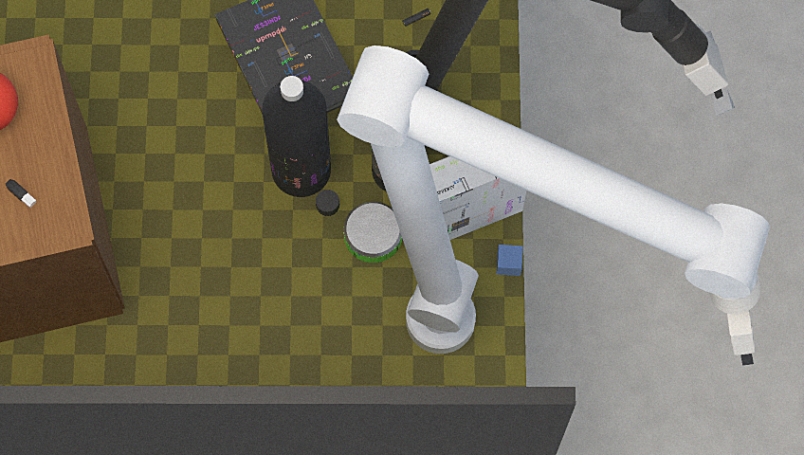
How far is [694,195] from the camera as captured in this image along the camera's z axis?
3544 millimetres

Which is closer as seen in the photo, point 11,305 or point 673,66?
point 11,305

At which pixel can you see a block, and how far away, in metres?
(509, 260), 2.778 metres

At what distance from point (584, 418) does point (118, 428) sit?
1328 mm

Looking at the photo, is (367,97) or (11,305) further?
(11,305)

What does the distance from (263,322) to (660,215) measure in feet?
2.711

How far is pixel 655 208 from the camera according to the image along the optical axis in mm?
2128

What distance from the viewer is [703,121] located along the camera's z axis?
359.1 centimetres

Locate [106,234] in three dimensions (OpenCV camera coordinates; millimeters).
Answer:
(-421, 10, 2762)

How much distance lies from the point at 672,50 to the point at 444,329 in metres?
0.489

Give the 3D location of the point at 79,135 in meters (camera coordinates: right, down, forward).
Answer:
(-0.444, -0.127, 2.669)

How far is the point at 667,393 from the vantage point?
3.423m

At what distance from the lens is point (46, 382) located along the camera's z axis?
9.023 feet

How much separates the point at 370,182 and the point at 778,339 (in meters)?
0.976

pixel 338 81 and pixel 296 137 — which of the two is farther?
pixel 338 81

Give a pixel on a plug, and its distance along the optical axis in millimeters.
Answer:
(20, 192), 2496 millimeters

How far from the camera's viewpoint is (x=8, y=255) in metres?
2.482

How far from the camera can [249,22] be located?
2.914m

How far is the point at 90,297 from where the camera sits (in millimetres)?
2679
